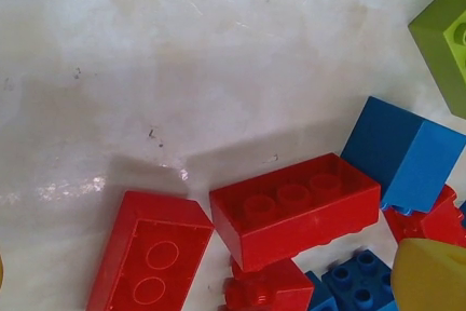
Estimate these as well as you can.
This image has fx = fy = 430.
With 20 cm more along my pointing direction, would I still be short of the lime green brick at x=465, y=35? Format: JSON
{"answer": false}
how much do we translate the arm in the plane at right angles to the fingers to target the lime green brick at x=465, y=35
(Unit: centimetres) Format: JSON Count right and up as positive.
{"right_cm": 11.5, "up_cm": 1.9}
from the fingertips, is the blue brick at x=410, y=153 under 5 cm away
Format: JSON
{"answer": false}
